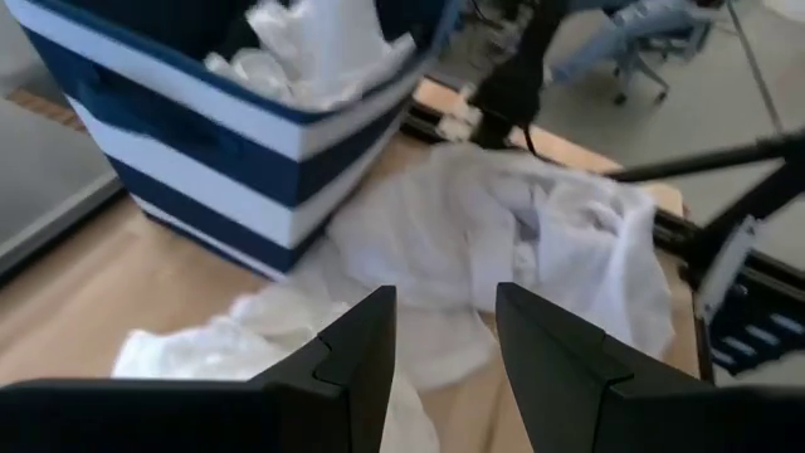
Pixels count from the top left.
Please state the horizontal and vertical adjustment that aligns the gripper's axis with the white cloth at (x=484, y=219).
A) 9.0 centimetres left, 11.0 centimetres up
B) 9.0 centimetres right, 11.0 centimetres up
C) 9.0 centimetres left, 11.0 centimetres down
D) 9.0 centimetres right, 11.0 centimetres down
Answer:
D
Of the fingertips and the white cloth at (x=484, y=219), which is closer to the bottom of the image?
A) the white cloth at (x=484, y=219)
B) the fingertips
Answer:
B
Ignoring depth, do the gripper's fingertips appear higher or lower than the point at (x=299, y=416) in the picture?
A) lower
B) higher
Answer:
B
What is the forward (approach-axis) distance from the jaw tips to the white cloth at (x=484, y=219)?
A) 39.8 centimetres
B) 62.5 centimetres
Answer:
A
